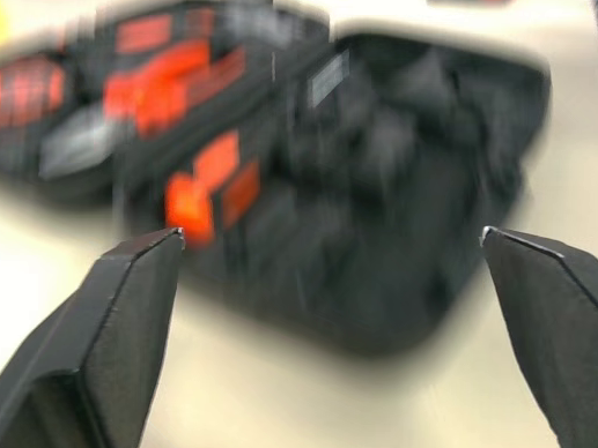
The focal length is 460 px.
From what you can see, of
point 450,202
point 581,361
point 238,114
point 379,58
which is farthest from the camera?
point 379,58

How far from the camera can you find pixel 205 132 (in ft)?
0.69

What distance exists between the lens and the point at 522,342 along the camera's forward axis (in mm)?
88

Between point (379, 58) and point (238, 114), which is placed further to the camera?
point (379, 58)

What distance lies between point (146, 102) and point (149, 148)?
4.2cm

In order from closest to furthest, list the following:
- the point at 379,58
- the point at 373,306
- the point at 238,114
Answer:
the point at 373,306 → the point at 238,114 → the point at 379,58

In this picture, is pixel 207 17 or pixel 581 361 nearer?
pixel 581 361

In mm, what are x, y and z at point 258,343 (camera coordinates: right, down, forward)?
(-14, 40, 153)

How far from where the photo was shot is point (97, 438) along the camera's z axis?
0.211 feet

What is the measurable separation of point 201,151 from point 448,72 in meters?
0.16

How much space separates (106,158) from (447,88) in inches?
7.18

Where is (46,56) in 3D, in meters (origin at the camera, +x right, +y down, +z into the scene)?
(-0.146, -0.098, 0.261)

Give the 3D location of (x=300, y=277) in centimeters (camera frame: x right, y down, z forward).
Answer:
(0.0, 1.8, 15.3)

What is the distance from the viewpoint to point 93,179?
190 mm

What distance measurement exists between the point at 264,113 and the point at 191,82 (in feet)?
0.16

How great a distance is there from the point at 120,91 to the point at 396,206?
148mm

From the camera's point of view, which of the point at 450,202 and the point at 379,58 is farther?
the point at 379,58

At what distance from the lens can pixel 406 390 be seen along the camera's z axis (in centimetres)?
14.2

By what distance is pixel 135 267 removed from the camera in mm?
76

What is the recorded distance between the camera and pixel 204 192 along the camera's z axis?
180 mm

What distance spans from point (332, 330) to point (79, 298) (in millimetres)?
85

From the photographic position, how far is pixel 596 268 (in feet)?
0.24

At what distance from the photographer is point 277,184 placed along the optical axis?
0.633 ft
